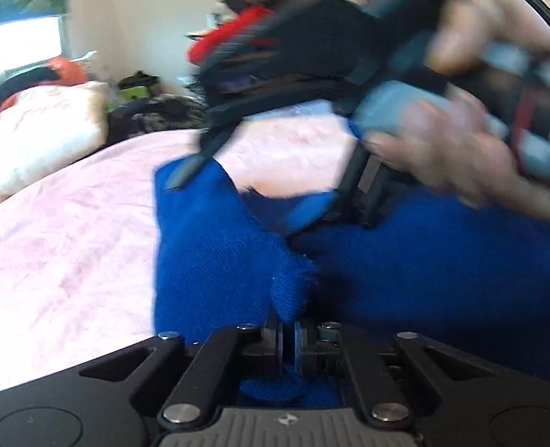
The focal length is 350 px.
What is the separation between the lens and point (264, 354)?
3.77 inches

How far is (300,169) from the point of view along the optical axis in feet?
1.338

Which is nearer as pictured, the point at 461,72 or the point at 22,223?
the point at 461,72

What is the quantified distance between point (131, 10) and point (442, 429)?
3.087m

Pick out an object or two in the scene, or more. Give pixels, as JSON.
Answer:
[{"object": "blue sweater", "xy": [456, 268]}]

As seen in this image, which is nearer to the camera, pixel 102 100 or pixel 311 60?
pixel 311 60

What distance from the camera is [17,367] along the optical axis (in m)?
0.181

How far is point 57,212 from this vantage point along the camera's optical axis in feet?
1.298

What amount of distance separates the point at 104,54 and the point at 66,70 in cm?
195.1

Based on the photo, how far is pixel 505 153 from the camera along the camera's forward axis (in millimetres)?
105

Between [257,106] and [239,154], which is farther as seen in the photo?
[239,154]

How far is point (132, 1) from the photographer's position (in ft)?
7.416

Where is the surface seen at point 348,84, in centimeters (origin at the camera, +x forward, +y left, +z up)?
(15.4, -3.4, 6.5)

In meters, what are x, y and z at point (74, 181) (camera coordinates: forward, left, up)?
(0.493, 0.316, 0.066)

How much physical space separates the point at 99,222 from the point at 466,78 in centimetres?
36.3

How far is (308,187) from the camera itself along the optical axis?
36.4 centimetres

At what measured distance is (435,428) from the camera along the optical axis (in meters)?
0.051
